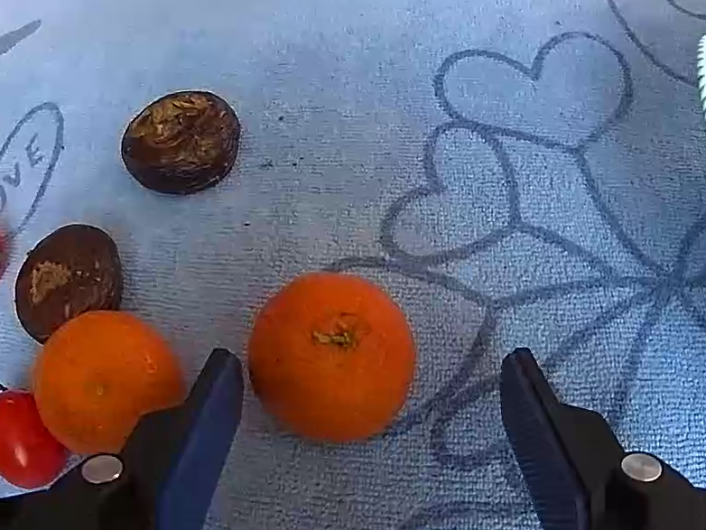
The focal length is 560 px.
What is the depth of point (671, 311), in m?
0.136
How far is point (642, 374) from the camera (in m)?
0.127
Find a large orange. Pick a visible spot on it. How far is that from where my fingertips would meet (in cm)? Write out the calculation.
Where the fingertips would meet: at (369, 374), depth ≈ 12.9 cm
Large orange: at (329, 353), depth ≈ 11.2 cm
Forward = object depth - fingertip depth = 11.2 - 12.9 = -1.7 cm
Right of the fingertips ≈ -0.8 cm
Down from the fingertips ≈ -0.9 cm
Distance = √(forward² + right² + down²) = √((-1.7)² + (-0.8)² + (-0.9)²) = 2.1 cm
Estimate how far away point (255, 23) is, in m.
0.235
